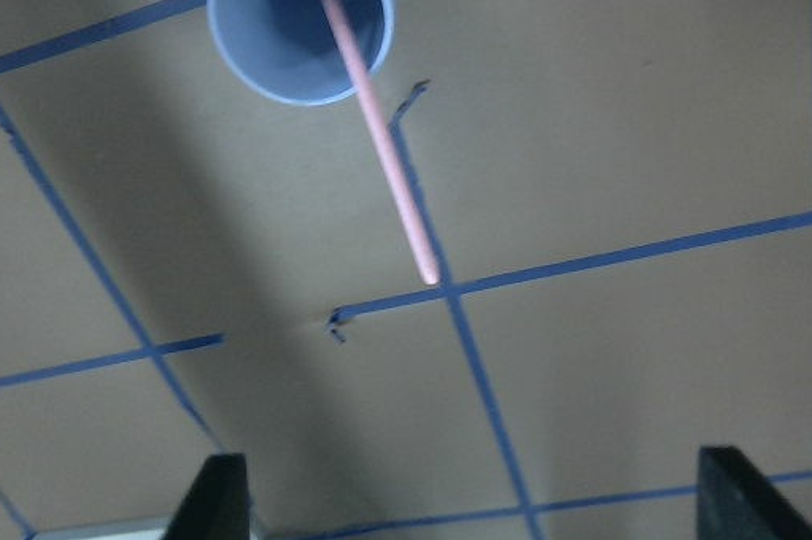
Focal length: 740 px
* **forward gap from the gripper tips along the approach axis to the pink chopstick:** 18.2 centimetres
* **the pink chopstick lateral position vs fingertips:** left 3.8 centimetres
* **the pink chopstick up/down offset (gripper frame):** up 9.9 centimetres
